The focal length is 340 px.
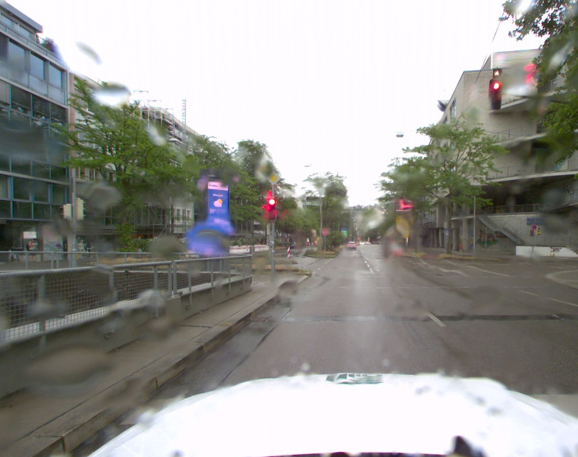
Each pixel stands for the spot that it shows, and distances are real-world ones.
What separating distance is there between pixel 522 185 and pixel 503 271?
1104 inches

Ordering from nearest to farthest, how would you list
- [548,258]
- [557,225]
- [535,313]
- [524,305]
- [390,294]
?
[535,313], [524,305], [390,294], [548,258], [557,225]

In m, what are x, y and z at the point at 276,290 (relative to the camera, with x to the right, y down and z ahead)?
(-0.29, 1.87, 10.65)

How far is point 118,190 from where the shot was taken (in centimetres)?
2963

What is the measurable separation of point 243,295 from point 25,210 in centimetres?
2585

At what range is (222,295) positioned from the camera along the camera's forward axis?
8674mm

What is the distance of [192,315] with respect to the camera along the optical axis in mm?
7149

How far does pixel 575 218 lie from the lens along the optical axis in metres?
31.4

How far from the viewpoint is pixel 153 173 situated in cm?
2886

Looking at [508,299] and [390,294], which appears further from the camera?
[390,294]

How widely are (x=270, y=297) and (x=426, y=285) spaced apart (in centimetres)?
635

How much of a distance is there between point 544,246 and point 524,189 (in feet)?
43.8

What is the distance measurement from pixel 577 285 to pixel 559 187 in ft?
109

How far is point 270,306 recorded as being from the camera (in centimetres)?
887

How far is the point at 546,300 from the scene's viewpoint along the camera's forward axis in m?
8.15

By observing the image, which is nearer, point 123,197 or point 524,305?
point 524,305

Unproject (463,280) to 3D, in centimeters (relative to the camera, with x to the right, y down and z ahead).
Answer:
(739, 216, 1337)

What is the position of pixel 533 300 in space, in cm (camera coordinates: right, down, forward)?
(656, 190, 815)

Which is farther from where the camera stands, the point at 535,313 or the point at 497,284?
the point at 497,284

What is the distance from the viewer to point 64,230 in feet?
106

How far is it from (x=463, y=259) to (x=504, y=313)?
85.1 ft

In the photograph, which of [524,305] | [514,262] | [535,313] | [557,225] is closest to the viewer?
[535,313]

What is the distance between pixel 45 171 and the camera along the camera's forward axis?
3027 cm
